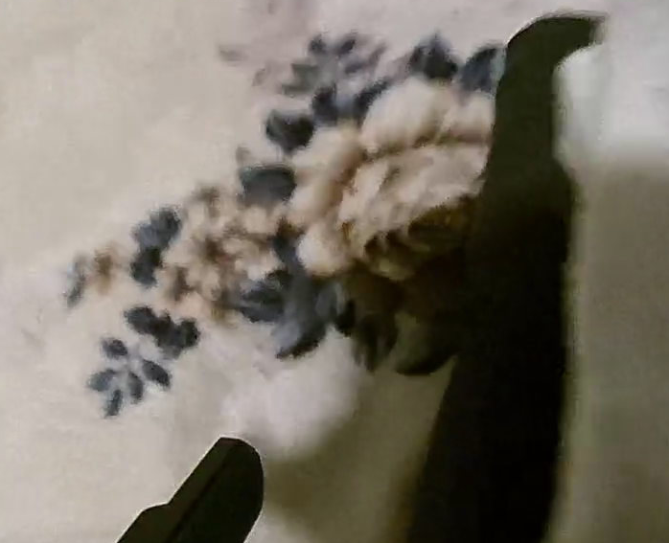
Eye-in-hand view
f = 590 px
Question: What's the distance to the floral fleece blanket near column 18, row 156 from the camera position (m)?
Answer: 0.219

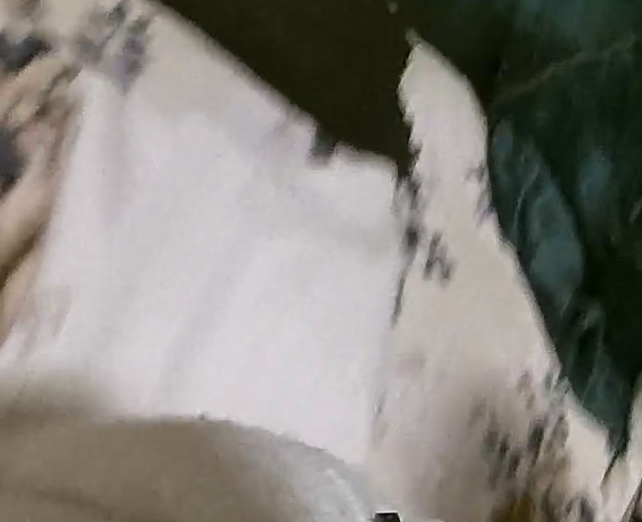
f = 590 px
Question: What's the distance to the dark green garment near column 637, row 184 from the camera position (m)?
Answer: 0.698

